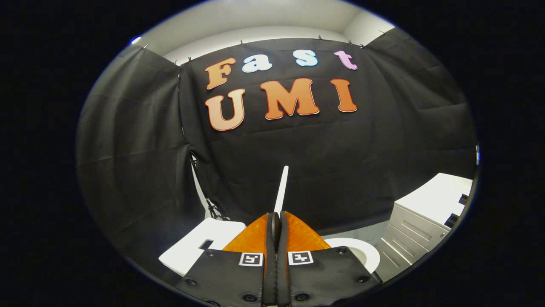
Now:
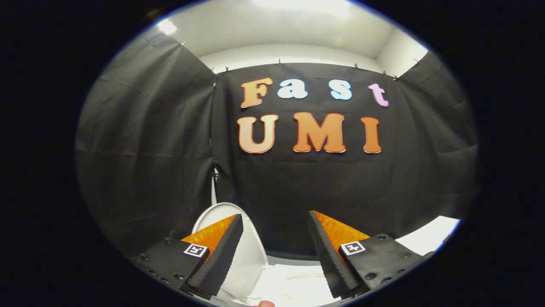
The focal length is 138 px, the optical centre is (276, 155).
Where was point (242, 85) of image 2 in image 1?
[206, 69]
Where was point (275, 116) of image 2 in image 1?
[241, 90]
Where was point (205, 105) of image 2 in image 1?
[172, 96]
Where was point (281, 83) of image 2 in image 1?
[244, 60]
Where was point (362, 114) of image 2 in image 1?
[330, 77]
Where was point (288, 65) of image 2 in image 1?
[250, 44]
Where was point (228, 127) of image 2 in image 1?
[198, 111]
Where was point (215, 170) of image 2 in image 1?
[193, 157]
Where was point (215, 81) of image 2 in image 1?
[179, 72]
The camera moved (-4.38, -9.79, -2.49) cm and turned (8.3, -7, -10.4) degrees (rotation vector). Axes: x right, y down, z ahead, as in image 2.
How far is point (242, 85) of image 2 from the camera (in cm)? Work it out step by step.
Same point in image 1: (206, 69)
Lens distortion: too large to triangulate
Estimated depth ≈ 104.5 cm
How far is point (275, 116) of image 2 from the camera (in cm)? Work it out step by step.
Same point in image 1: (241, 90)
Lens distortion: too large to triangulate
Estimated depth ≈ 97.3 cm
